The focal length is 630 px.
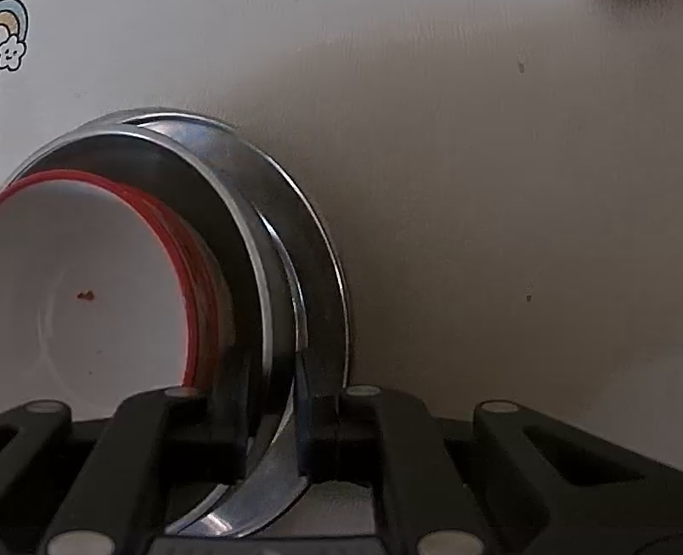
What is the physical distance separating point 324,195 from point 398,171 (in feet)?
0.095

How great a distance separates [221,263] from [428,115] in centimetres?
10.8

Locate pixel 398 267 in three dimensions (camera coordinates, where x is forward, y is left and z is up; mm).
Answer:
(221, -20, 3)

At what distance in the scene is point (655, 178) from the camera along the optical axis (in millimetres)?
192

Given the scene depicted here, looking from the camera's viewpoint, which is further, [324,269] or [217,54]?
[217,54]

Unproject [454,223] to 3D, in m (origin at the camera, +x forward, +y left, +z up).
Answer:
(0.215, -0.039, 0.018)

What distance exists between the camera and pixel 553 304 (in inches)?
8.04

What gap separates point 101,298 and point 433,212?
0.114 meters

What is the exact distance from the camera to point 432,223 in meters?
0.217

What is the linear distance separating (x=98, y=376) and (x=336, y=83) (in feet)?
0.445

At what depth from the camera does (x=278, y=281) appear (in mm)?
146

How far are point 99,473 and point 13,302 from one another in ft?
0.379

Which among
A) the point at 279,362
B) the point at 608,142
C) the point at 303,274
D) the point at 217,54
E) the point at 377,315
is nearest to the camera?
the point at 279,362

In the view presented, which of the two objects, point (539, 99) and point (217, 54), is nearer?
point (539, 99)

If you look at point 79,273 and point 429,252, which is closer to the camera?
point 79,273

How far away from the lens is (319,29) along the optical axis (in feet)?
0.756

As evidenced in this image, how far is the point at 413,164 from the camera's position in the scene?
220mm

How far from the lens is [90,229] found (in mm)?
159

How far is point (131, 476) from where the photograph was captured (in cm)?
7.0

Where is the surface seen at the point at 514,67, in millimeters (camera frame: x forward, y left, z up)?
(207, -62, 72)

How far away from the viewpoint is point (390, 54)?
22.2 cm

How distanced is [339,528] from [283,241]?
0.346ft

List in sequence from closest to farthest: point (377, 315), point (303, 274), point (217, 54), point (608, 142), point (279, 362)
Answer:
point (279, 362) < point (303, 274) < point (608, 142) < point (377, 315) < point (217, 54)
